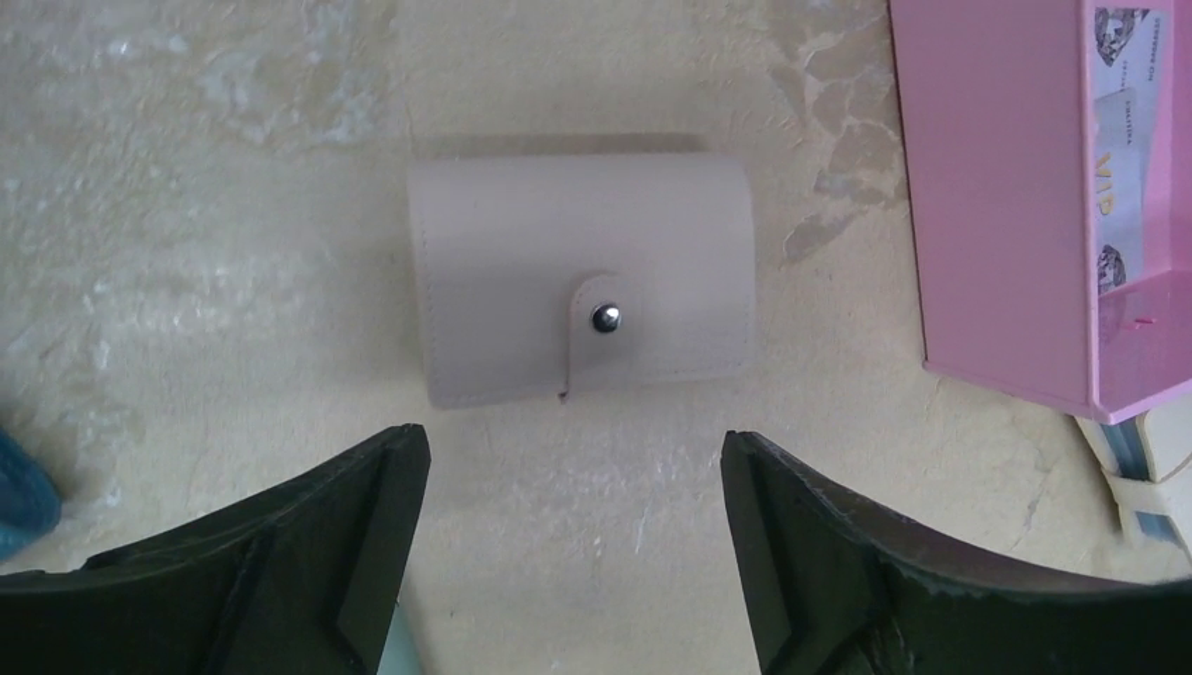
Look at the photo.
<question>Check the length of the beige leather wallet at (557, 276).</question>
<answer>about 10.4 centimeters</answer>
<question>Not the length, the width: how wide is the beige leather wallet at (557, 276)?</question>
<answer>about 6.9 centimeters</answer>
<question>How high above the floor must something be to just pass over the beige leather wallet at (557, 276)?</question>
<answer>about 3.4 centimeters</answer>
